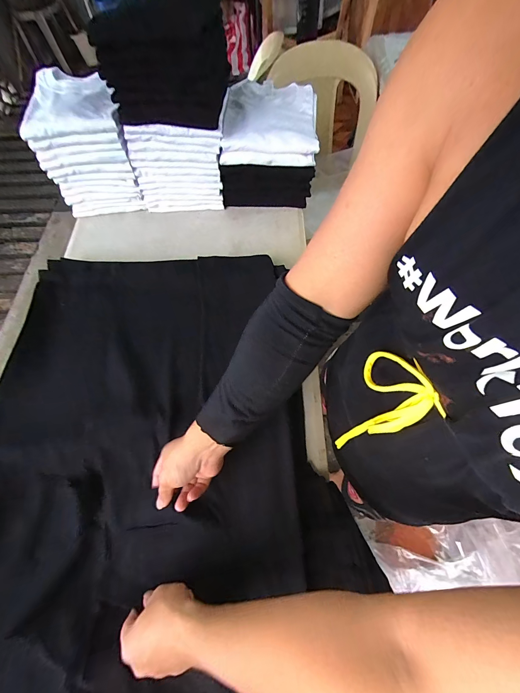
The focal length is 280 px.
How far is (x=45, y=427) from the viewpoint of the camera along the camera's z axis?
48.7 centimetres

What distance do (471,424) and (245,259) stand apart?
0.53 m

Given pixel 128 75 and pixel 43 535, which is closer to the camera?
pixel 43 535

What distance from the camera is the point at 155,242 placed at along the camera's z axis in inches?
29.67

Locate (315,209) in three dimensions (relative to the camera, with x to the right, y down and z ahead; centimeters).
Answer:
(25.3, -62.4, 129.9)

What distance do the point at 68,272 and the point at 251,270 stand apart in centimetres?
41.7

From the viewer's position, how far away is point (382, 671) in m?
0.18

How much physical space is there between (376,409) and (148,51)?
2.257ft

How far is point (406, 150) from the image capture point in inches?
7.22

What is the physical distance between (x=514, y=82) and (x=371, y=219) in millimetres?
93

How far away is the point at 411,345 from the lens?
0.25 m

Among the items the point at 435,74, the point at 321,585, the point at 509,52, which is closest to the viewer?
the point at 509,52

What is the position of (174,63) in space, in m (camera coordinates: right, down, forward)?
(-0.159, -0.524, 0.527)

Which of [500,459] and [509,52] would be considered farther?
[500,459]

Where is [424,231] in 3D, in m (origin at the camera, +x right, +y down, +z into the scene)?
(0.107, -0.075, 0.185)

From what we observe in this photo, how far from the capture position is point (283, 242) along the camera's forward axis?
0.74 meters

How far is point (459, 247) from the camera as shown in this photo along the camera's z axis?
168 millimetres

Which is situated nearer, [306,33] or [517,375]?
[517,375]

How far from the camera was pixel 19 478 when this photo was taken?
468mm

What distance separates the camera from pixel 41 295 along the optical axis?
0.62 meters

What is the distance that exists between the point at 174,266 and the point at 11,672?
2.115ft

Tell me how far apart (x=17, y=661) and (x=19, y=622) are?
0.04 m

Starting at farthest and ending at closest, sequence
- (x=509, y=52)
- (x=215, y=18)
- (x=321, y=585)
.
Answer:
(x=215, y=18) > (x=321, y=585) > (x=509, y=52)
